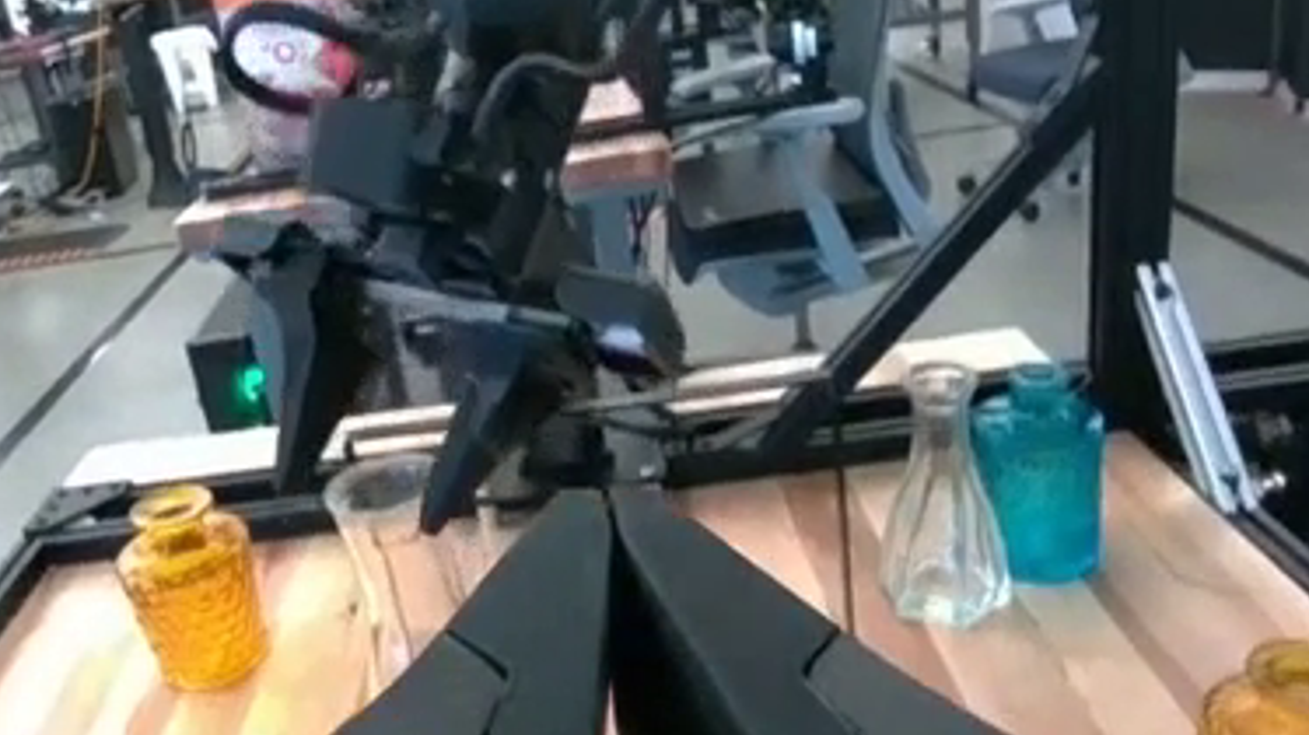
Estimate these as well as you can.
> Would the blue vase located at (1037, 428) need a longer hook than the amber vase located at (1293, 715) to pull it in to the camera?
Yes.
> Imagine walking toward the camera from a point far beyond both objects along its line of sight. Which would you reach first, the amber vase located at (1293, 715) or the blue vase located at (1037, 428)?
The blue vase.
> Suppose two grippers wait at opposite side edges of the image. Which one, left or right, has the shorter reach to the blue vase located at (1037, 428)?
Right.
